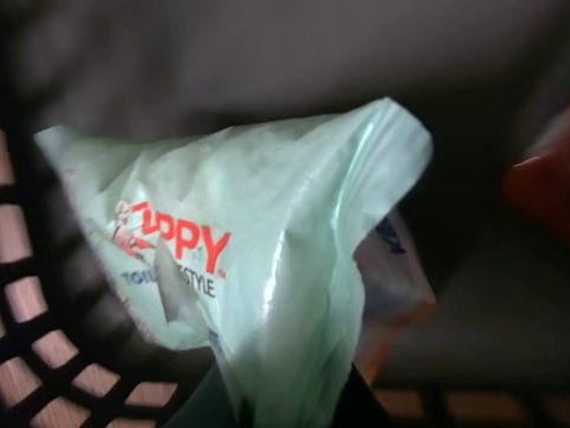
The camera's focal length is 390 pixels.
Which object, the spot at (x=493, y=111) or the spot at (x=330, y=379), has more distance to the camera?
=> the spot at (x=493, y=111)
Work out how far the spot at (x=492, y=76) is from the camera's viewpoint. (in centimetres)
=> 14.8 cm
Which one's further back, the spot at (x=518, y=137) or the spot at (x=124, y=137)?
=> the spot at (x=124, y=137)
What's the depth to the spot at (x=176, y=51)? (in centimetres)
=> 16.8 cm
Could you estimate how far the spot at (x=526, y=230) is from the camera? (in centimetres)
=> 15.5 cm
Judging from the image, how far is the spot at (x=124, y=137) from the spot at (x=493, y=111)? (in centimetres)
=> 16.0 cm
